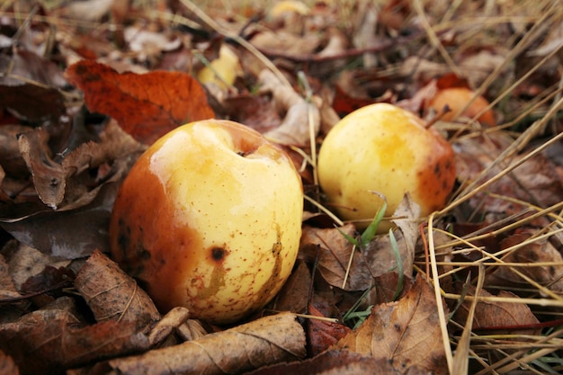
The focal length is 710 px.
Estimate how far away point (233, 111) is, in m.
0.365
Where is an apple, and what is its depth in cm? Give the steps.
Pixel: (209, 220)
Edges: (182, 305), (241, 125)
Size in pixels = √((241 - 182)² + (305 - 125)²) = 189 px
Actual size ≈ 6.6 cm
Depth = focal length · actual size / size in pixels = 710 · 6.6 / 189 = 24.8 cm
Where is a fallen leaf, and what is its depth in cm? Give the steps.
Pixel: (141, 98)
Edges: (67, 78), (213, 114)
Size in pixels = √((213 - 67)² + (114 - 78)²) = 150 px
Actual size ≈ 6.6 cm
Depth = focal length · actual size / size in pixels = 710 · 6.6 / 150 = 31.2 cm
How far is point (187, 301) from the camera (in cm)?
24.9
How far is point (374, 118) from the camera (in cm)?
30.1
